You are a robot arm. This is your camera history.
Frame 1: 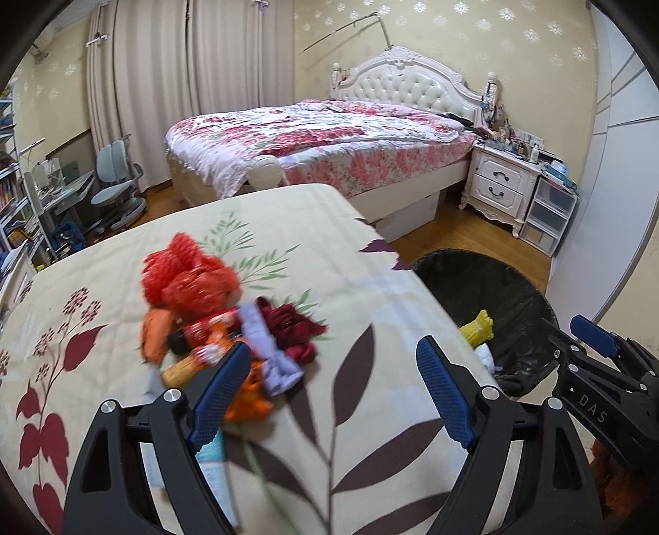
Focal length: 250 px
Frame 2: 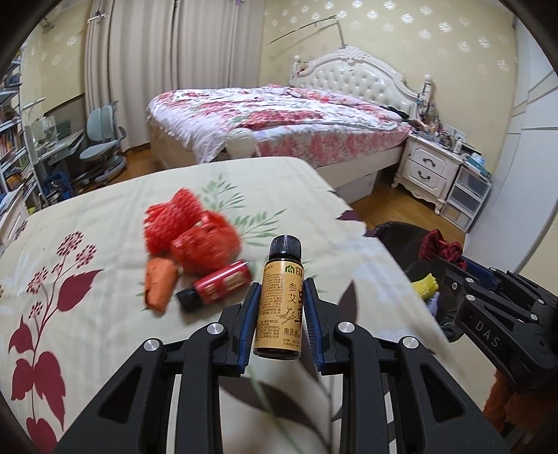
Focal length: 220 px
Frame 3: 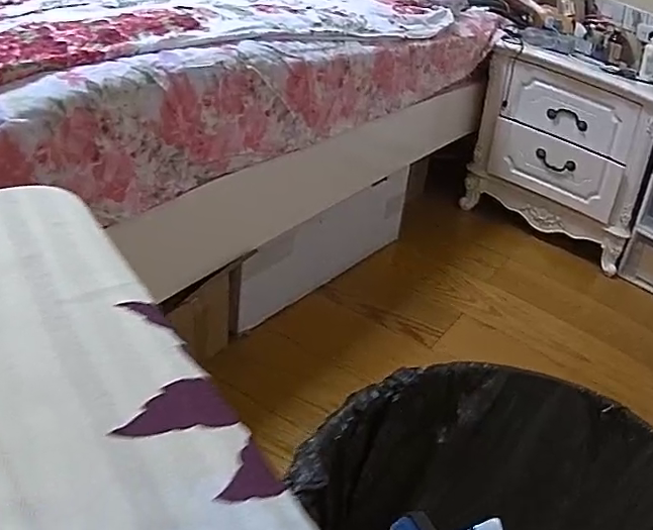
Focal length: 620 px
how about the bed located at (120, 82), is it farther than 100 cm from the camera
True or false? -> false
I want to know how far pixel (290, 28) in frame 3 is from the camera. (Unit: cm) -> 99.7 cm
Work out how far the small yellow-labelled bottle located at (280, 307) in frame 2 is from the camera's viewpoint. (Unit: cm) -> 9.9 cm
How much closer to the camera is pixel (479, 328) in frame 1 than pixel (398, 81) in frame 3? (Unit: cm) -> 93.0 cm
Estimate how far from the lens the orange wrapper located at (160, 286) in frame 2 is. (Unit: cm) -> 16.7 cm
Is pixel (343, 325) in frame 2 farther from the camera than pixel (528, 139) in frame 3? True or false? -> false
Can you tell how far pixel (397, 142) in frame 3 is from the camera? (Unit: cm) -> 141.4 cm
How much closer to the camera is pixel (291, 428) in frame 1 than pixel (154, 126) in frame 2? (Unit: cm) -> 118.6 cm
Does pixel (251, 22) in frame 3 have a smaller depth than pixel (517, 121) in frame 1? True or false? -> true
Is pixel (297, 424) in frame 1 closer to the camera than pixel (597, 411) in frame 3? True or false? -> true
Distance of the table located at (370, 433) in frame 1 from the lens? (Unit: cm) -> 14.4 cm
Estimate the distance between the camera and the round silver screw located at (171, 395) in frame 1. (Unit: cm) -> 6.5 cm
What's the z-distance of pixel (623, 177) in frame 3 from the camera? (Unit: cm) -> 161.7 cm
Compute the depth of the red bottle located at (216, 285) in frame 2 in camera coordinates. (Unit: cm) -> 16.9 cm
